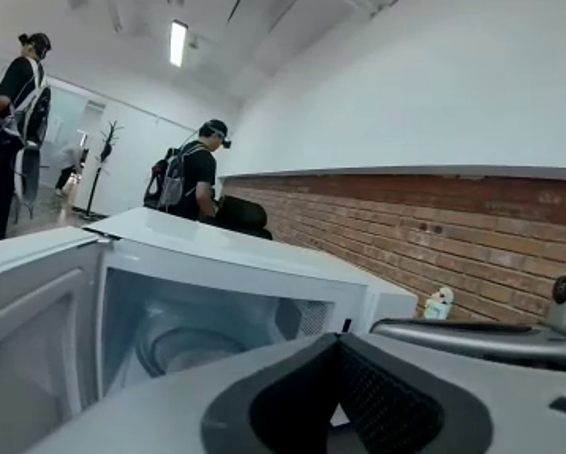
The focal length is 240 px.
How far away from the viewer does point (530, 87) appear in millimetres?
450

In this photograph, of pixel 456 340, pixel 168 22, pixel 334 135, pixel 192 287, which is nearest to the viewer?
pixel 456 340

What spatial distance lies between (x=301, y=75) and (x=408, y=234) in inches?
84.98

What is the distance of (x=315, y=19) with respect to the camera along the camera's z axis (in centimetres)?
202.8

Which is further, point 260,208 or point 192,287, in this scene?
point 260,208

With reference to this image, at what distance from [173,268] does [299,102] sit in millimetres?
2201

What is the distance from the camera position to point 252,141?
310.4cm

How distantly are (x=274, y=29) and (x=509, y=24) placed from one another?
2.66 metres

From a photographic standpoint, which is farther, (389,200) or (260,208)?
(260,208)

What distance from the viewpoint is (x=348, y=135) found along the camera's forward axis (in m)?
1.29

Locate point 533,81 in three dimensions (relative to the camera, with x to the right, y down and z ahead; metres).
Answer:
(0.799, -0.487, 0.438)

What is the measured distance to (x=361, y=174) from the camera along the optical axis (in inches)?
51.57

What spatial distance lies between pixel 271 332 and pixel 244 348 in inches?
2.79

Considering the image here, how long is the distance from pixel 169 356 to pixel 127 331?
0.285 feet

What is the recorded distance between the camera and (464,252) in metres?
0.71

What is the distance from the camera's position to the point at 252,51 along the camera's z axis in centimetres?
297.0

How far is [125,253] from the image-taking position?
0.748ft

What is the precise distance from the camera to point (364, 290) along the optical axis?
0.33 meters

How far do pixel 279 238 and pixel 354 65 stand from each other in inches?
57.71

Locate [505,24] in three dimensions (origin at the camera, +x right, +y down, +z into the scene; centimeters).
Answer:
(85.4, -83.6, 51.3)

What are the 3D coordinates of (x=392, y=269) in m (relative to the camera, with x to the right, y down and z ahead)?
(0.485, 0.197, 0.985)

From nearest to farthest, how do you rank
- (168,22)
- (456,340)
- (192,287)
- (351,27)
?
(456,340) → (192,287) → (351,27) → (168,22)

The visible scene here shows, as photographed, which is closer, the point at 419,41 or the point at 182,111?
the point at 419,41
